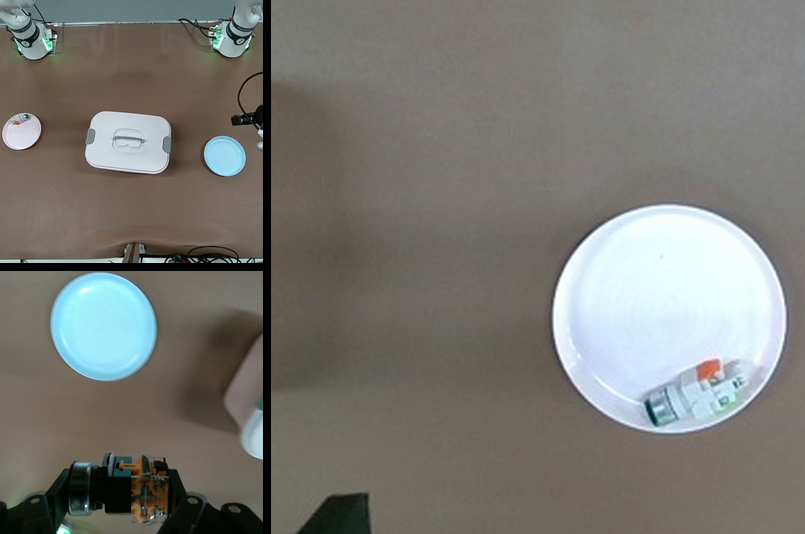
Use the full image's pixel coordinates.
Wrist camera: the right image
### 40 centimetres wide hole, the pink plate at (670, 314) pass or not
Yes

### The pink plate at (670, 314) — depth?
64.5 centimetres

